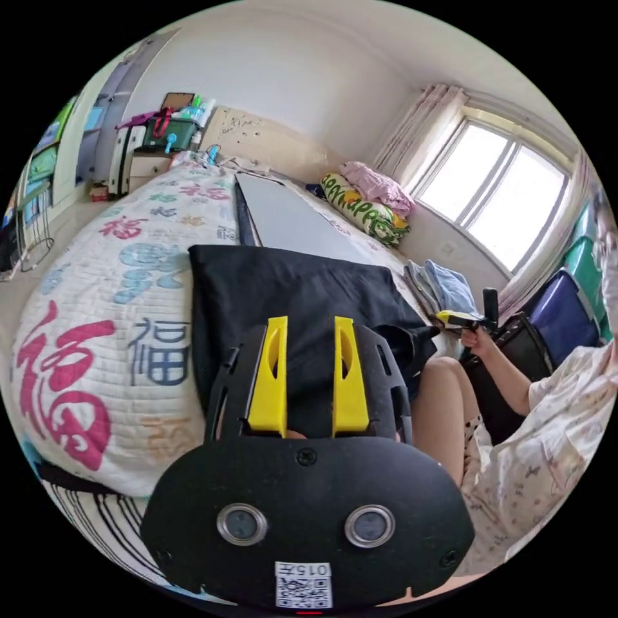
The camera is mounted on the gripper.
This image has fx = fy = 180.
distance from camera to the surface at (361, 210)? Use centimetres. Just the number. 127
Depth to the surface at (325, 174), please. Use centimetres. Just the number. 176
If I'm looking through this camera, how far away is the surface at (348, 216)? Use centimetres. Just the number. 138
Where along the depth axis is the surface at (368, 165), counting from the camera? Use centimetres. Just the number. 168
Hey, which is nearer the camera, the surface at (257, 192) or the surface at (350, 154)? surface at (257, 192)
